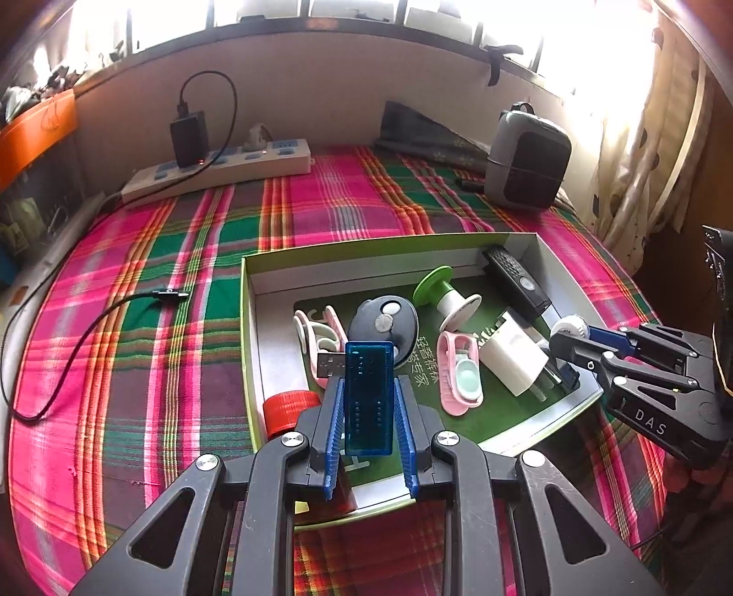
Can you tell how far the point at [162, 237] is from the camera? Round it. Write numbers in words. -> nine inches
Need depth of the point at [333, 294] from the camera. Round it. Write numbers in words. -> seven inches
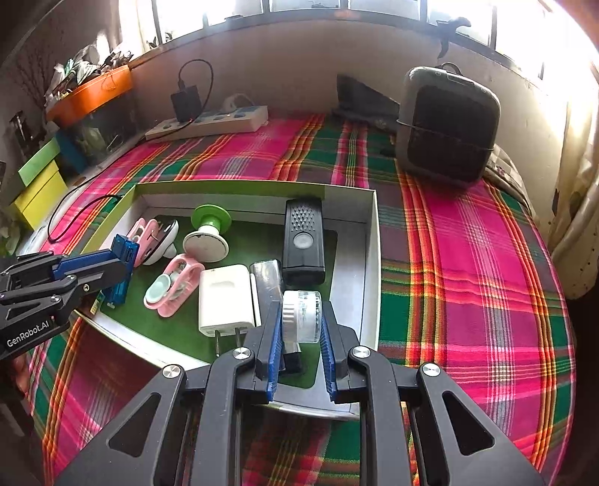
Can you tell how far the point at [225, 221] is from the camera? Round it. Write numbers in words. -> seven inches
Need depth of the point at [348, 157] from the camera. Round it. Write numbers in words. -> eleven inches
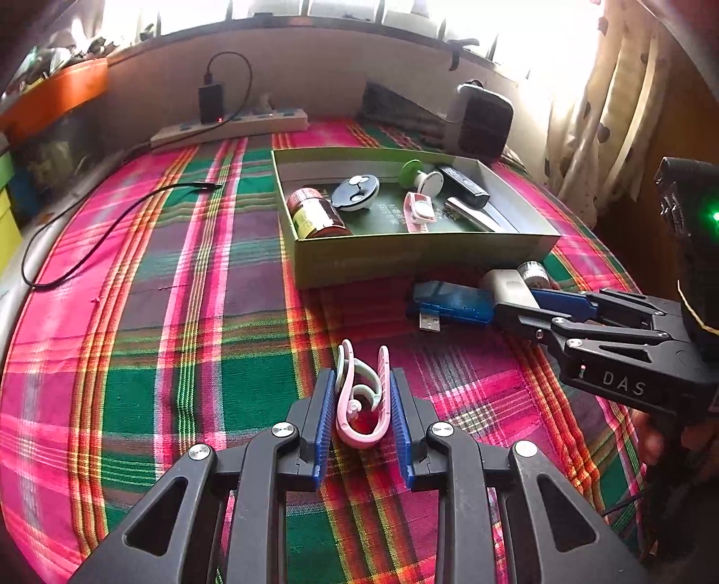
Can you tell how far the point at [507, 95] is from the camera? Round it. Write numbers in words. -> eighteen inches
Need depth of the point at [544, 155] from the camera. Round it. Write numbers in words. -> nineteen inches
